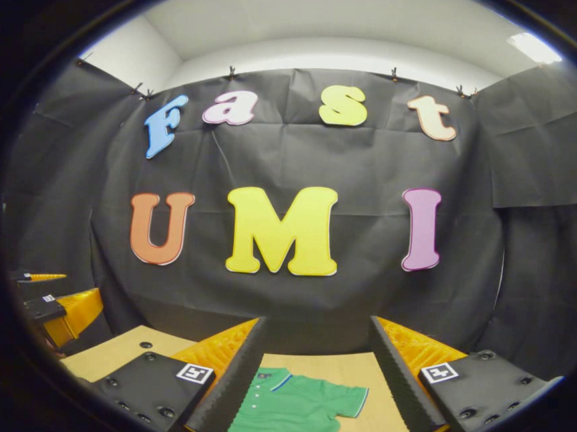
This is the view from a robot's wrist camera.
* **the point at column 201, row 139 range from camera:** 75.7 cm
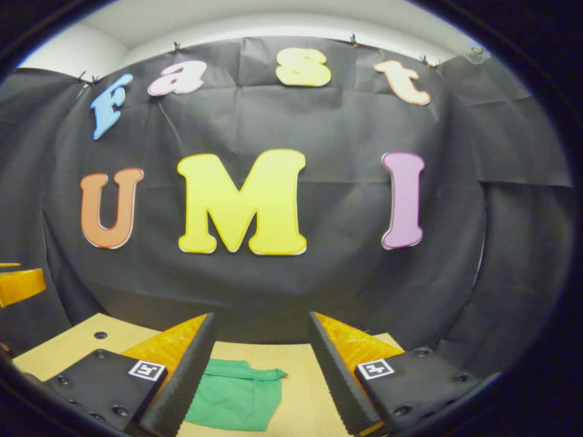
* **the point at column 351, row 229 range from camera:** 54.2 cm
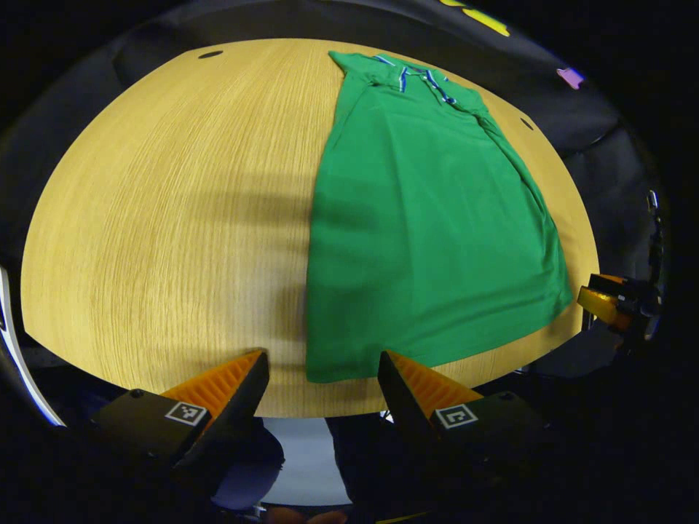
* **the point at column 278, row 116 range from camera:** 17.1 cm
